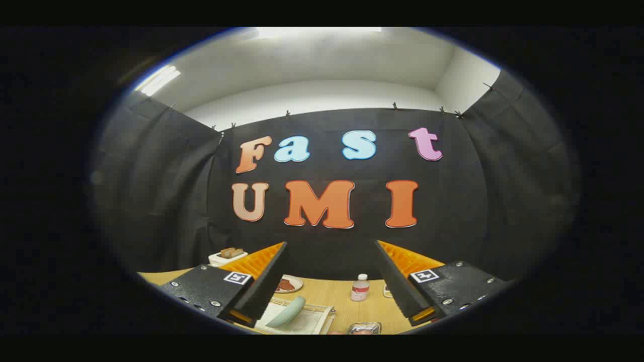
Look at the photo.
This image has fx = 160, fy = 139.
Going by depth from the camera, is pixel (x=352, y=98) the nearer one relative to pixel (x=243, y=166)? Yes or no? No.
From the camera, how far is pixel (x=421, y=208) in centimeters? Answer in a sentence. The estimated depth of pixel (x=421, y=208) from the camera is 67.8 cm.
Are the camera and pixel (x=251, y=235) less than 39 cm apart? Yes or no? No.
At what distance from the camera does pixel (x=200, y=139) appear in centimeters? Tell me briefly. Pixel (x=200, y=139) lies at roughly 84.1 cm from the camera.
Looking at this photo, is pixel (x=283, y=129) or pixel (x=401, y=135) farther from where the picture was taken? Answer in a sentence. As for pixel (x=283, y=129) and pixel (x=401, y=135), the farther away is pixel (x=283, y=129).
